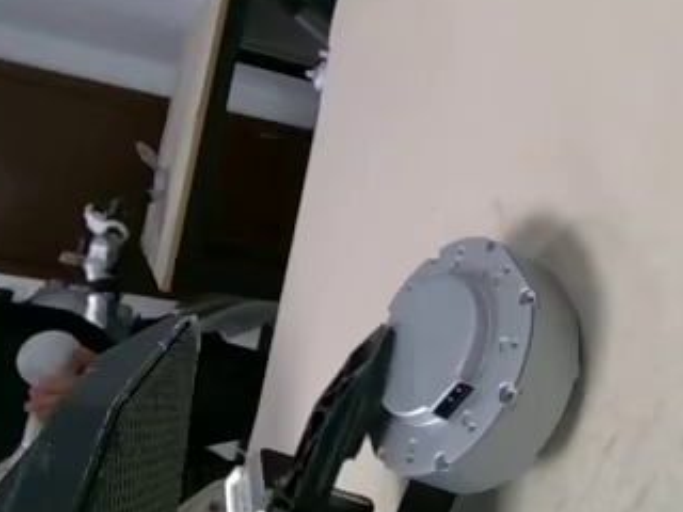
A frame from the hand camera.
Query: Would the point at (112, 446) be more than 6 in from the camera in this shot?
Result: no
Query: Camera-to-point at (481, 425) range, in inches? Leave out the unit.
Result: 10.6
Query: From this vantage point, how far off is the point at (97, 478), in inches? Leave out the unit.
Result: 2.8
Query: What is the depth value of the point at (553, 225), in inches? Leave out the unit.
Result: 12.1
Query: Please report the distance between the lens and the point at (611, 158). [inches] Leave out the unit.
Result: 11.0
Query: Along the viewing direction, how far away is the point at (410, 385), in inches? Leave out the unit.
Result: 11.7
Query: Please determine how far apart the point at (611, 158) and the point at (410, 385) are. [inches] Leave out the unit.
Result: 4.0
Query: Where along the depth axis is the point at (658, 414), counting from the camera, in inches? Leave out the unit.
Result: 9.3
